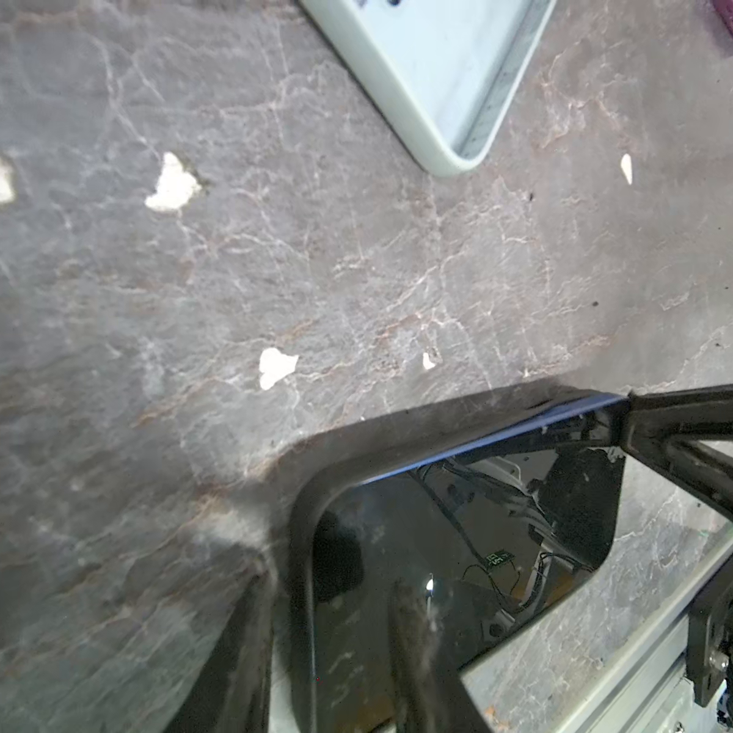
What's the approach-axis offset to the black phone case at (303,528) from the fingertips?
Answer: 7 mm
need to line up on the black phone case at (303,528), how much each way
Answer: 6 mm left; 13 mm up
